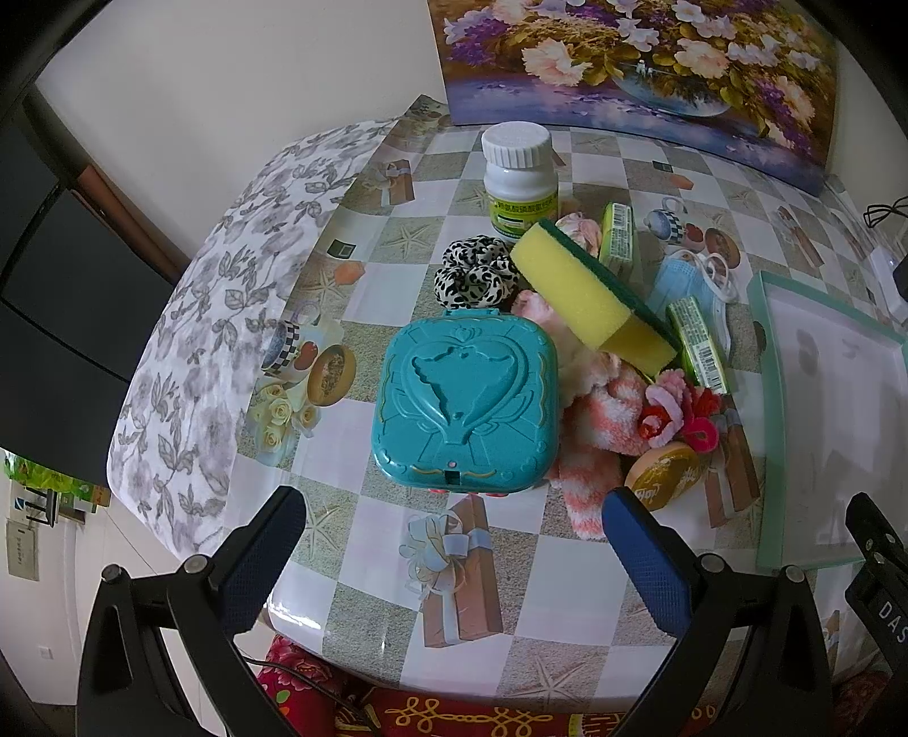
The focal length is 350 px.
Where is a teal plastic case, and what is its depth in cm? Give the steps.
Position in the image: (466, 397)
Edges: (377, 393), (560, 407)
Size in the image = sqrt((560 - 377)^2 + (407 - 393)^2) = 184 px
Physical size ≈ 8.2 cm
Distance = focal length * physical size / size in the image = 350 * 8.2 / 184 = 15.6 cm
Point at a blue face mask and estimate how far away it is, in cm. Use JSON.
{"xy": [690, 284], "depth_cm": 21.0}
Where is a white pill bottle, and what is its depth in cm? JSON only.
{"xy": [520, 176], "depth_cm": 21.3}
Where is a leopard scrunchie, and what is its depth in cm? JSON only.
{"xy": [474, 275], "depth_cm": 22.8}
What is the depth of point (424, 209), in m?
0.328
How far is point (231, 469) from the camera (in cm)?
26.1
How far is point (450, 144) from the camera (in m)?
0.378
